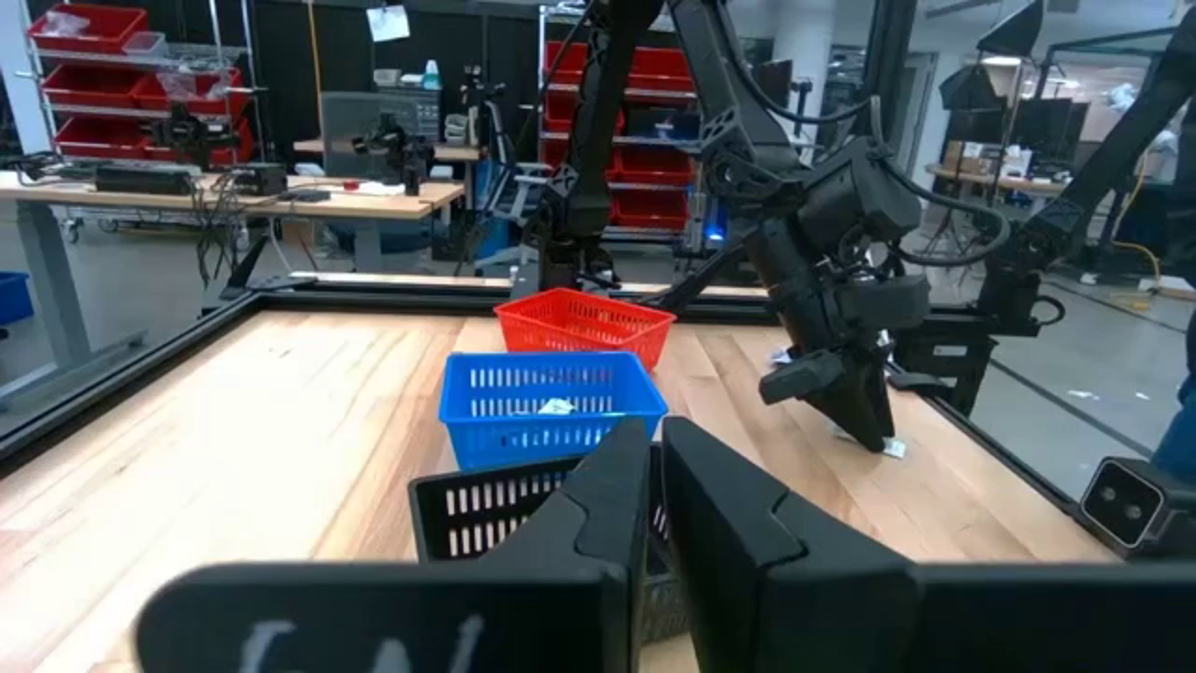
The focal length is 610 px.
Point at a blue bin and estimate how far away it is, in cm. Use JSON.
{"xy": [499, 384], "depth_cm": 48.6}
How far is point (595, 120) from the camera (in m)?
0.657
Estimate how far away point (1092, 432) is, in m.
2.699
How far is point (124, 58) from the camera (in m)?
4.362
